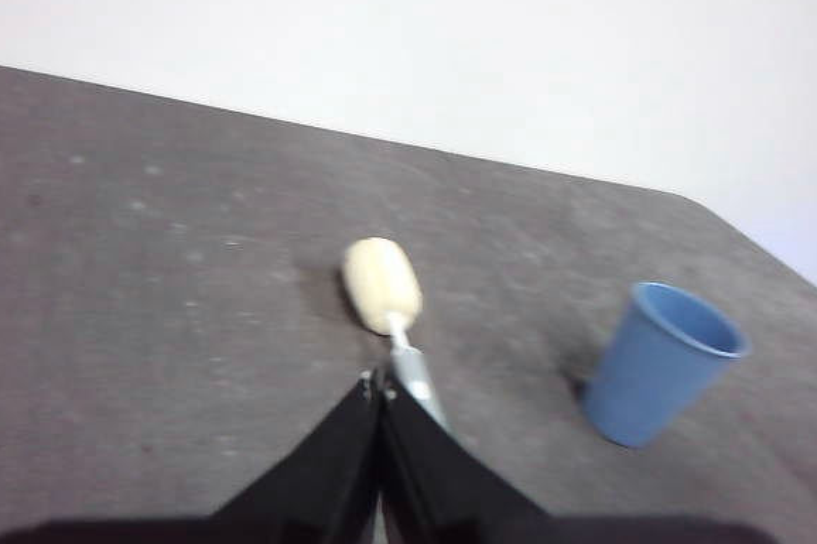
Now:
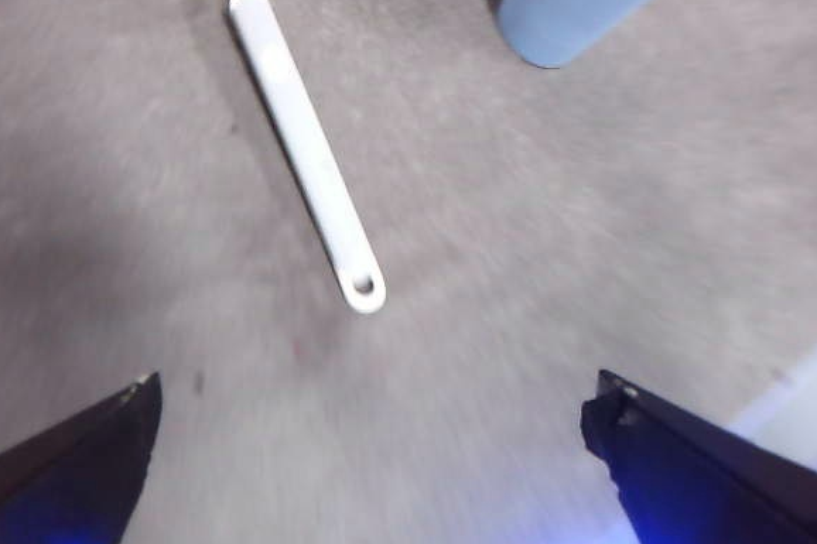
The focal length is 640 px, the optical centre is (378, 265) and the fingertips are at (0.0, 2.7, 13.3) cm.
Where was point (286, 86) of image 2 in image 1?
[428, 402]
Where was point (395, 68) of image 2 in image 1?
[502, 418]
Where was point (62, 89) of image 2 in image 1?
[278, 381]
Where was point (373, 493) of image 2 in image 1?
out of view
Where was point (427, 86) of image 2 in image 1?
[527, 436]
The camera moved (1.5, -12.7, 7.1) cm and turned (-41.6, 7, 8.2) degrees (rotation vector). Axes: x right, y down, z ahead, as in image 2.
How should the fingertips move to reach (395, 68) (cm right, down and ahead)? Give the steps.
Same point in image 1: (502, 418)
Lens distortion: small
Without the rotation = (502, 418) rotated by (41.6, -7, -8.2) degrees = (414, -91)
Disparity in y = -91 − 68 = -159 px
Pixels from centre = -91 − 265 = -356 px
Depth = (focal length × move down − pixels from centre × move ahead) / disparity = (640 × (-12.7) − (-356) × 7.1) / (-159) = (-8128 − (-2527.6)) / (-159) = -5600.4 / (-159) = 35.2 cm
Right of the camera = (x − centre x) × depth / focal length = (395 − 378) × 35.2 / 640 = 0.9 cm
Down from the camera = (y − centre y) × depth / focal length = (68 − 265) × 35.2 / 640 = -10.8 cm
Offset = (right, down, depth) − fingertips = (0.9, -10.8, 35.2) − (0.0, 2.7, 13.3) = (0.9, -13.5, 21.9) cm
If I closed now, would that point be between the fingertips? no
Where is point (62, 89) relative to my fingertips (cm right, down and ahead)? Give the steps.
Same point in image 1: (278, 381)
Lens distortion: small
Without the rotation = (278, 381) rotated by (41.6, -7, -8.2) degrees = (154, -103)
Disparity in y = -103 − 89 = -192 px
Pixels from centre = -103 − 265 = -368 px
Depth = (focal length × move down − pixels from centre × move ahead) / disparity = (640 × (-12.7) − (-368) × 7.1) / (-192) = (-8128 − (-2612.8)) / (-192) = -5515.2 / (-192) = 28.7 cm
Right of the camera ≈ -14.1 cm
Down from the camera ≈ -7.8 cm
Offset = (right, down, depth) − fingertips = (-14.1, -7.8, 28.7) − (0.0, 2.7, 13.3) = (-14.1, -10.5, 15.4) cm
If I closed now, would that point be between the fingertips? no
